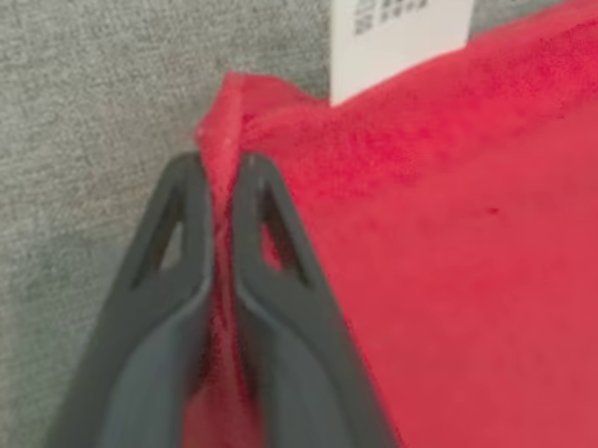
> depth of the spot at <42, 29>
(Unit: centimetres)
around 12.9 cm
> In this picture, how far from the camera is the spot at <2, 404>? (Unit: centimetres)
around 12.2 cm
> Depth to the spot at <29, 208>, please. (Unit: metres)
around 0.125 m
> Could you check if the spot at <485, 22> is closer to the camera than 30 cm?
yes
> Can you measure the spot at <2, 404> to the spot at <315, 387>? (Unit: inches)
around 2.8 in
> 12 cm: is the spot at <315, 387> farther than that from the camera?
no
